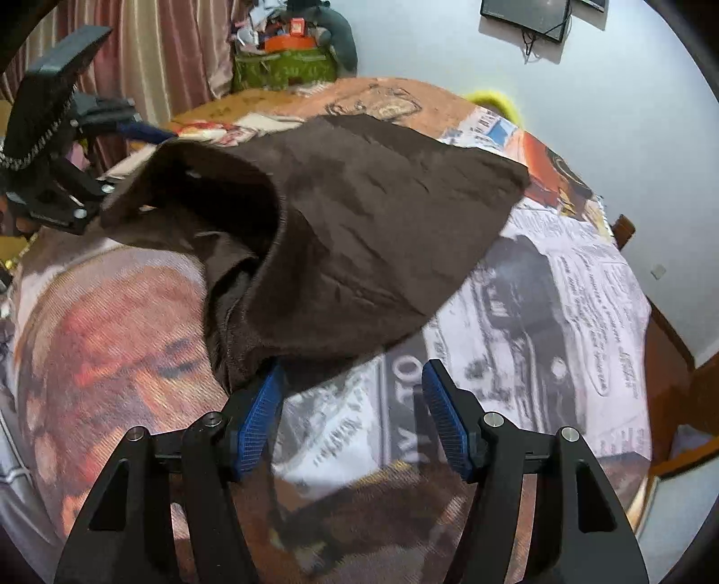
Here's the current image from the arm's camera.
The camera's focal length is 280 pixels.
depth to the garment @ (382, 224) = 0.188 m
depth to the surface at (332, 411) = 0.125 m
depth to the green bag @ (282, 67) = 1.097 m
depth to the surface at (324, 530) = 0.083 m
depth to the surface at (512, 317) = 0.169 m
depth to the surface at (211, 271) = 0.128 m
